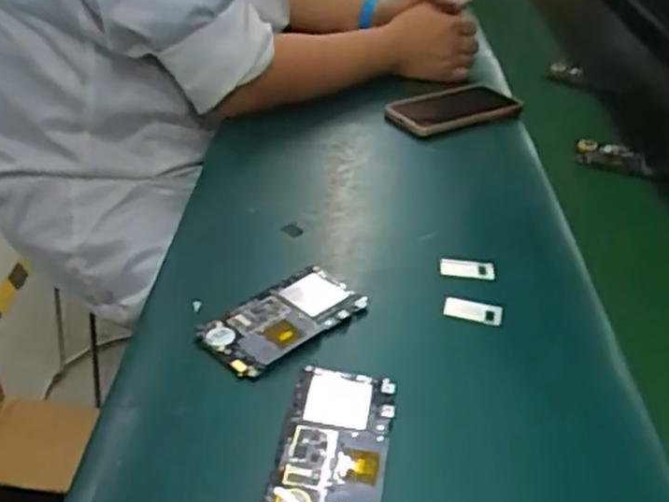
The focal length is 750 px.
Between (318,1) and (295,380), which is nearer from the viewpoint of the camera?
(295,380)

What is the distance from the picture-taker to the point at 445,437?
1.799ft

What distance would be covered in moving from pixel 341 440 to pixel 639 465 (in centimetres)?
19.5

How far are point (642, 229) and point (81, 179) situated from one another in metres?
0.642

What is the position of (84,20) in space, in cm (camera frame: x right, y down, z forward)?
(-27.4, -25.3, 81.4)

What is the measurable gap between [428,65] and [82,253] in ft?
1.670

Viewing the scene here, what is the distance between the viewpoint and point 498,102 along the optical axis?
92.0 centimetres

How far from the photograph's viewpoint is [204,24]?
732 mm

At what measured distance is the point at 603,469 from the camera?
497mm

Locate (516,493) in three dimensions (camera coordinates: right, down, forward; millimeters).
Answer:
(125, 166, 516)

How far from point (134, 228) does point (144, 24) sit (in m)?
0.278

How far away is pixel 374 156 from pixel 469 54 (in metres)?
0.285

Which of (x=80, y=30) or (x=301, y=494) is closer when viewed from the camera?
(x=301, y=494)

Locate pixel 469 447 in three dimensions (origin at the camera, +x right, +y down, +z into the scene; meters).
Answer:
(0.097, 0.142, 0.542)

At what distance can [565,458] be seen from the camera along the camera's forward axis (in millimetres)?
513

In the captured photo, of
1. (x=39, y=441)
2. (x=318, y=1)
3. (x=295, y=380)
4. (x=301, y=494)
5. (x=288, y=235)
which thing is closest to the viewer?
(x=301, y=494)

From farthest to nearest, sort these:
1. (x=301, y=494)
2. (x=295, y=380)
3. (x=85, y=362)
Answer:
(x=85, y=362) → (x=295, y=380) → (x=301, y=494)

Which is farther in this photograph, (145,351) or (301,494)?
(145,351)

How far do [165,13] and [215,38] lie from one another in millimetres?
53

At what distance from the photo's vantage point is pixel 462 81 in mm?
1007

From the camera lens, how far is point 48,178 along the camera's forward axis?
911mm

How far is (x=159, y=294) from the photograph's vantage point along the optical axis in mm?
578

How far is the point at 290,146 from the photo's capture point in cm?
80.2
